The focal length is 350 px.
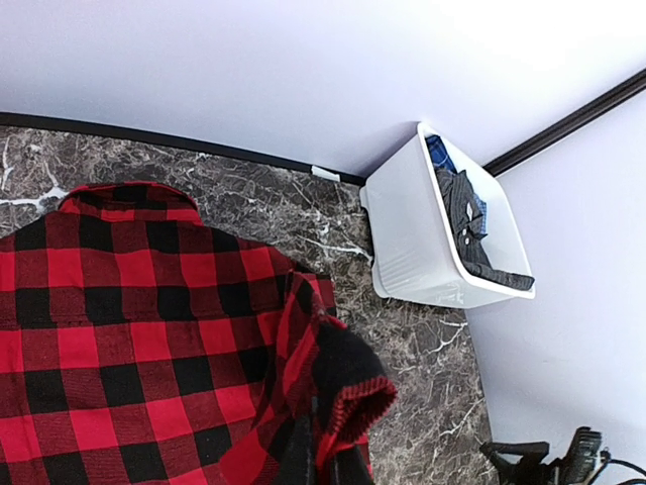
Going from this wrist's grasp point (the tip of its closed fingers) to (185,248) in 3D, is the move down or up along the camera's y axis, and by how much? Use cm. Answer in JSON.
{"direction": "up", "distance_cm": 4.9}

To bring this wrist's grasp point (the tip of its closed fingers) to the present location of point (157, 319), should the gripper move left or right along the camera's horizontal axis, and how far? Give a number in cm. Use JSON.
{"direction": "left", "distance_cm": 16.1}

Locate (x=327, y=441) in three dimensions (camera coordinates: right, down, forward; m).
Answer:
(0.003, 0.046, 0.072)

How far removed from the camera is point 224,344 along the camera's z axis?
0.36 metres

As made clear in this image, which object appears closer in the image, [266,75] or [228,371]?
[228,371]

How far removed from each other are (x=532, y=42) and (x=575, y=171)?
35.2 centimetres

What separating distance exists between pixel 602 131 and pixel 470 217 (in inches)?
14.73

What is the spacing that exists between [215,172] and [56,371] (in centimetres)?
31.5

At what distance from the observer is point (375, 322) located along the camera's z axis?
1.732ft

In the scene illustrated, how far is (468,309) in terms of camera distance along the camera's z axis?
2.580ft

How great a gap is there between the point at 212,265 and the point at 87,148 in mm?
211

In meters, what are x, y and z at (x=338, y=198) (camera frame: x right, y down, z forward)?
(0.042, -0.077, 0.586)

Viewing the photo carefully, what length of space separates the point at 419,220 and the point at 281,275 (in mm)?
213

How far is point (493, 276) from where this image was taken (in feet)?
1.60

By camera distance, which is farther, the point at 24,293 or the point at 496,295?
the point at 496,295

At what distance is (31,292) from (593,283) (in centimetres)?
89.6

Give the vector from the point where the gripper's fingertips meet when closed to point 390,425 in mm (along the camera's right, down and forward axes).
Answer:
(111, 217, 368)

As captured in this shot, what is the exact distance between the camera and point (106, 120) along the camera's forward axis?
1.242ft

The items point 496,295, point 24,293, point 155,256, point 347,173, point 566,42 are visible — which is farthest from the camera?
point 347,173

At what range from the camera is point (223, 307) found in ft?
1.24

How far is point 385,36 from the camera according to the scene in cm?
35.7

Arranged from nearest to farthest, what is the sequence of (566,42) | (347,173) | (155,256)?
(155,256) < (566,42) < (347,173)

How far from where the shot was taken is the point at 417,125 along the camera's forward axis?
0.52 m

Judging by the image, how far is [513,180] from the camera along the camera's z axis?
0.71 meters

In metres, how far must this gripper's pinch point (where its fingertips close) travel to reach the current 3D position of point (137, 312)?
0.28

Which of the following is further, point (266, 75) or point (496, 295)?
point (496, 295)

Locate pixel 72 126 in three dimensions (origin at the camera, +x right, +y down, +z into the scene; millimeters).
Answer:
(-309, -149, 350)
